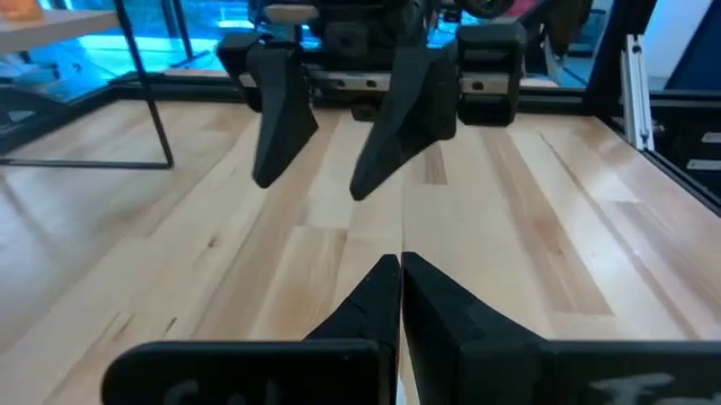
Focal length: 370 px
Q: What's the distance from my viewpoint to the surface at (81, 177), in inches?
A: 14.4 inches.
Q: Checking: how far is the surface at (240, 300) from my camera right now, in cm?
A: 23.5 centimetres.
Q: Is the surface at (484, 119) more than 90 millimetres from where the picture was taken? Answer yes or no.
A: Yes.
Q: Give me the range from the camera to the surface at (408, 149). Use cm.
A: 19.5 centimetres.
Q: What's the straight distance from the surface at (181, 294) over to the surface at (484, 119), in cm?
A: 22.2 centimetres.
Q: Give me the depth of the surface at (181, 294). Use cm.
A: 23.9 centimetres.
